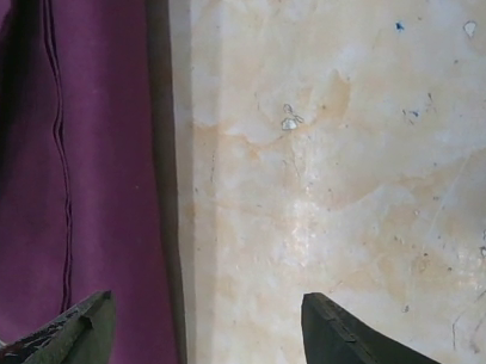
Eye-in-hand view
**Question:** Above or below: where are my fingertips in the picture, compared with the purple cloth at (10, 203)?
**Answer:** below

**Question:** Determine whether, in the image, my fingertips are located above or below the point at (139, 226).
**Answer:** below

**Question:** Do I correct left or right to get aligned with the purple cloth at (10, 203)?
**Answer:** left

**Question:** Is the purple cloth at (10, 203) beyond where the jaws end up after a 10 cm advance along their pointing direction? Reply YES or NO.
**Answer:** YES

